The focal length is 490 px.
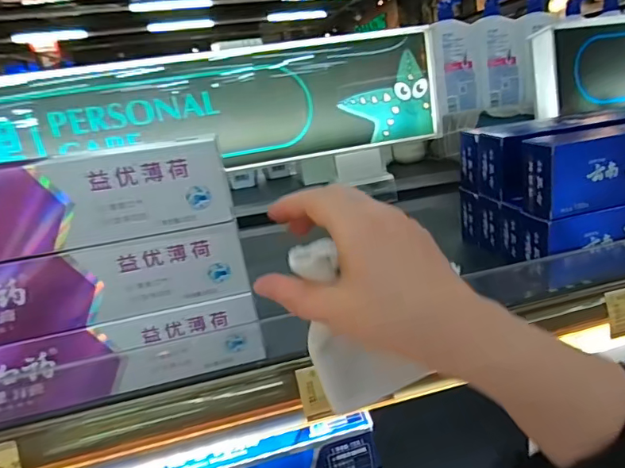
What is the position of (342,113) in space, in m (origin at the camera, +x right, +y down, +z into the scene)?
(0.047, -0.172, 0.725)

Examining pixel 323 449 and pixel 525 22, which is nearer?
pixel 323 449

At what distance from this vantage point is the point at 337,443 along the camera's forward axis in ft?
1.219

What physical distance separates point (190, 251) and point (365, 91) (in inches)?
19.22

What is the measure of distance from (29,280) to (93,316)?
3.8cm

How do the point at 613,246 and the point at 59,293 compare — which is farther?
the point at 613,246

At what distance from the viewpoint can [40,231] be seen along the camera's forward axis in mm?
298

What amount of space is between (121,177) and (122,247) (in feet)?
0.136

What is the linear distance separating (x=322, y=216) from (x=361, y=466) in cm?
22.5

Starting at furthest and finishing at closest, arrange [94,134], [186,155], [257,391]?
[94,134] → [257,391] → [186,155]

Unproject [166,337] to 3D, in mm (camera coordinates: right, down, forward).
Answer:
(-91, 67, 325)

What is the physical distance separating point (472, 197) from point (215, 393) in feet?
0.980

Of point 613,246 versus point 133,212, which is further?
point 613,246

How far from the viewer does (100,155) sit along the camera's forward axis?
0.293m

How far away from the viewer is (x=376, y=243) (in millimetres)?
253

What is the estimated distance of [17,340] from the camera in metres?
0.314

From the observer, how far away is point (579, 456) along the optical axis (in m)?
0.237

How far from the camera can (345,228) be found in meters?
0.260

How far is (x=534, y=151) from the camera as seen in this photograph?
35.5cm

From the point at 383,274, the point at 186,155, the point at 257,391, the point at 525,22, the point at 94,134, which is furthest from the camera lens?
the point at 525,22

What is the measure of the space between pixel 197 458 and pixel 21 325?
15.3cm

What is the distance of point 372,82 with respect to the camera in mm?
723

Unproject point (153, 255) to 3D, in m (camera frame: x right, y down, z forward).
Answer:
(-0.093, 0.014, 0.312)
